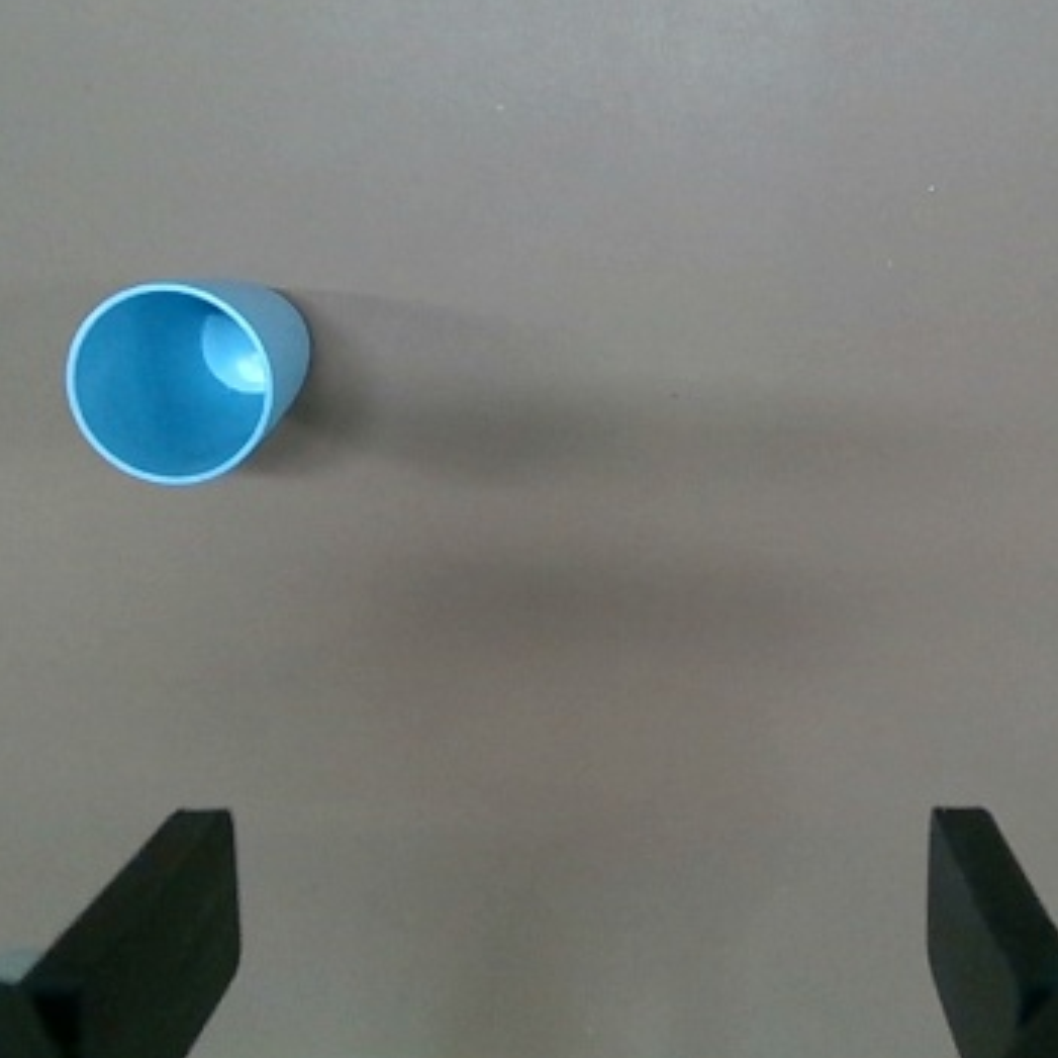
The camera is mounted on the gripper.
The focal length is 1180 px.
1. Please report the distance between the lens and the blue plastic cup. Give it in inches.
20.9 in.
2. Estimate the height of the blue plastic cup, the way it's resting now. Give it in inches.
3.4 in.
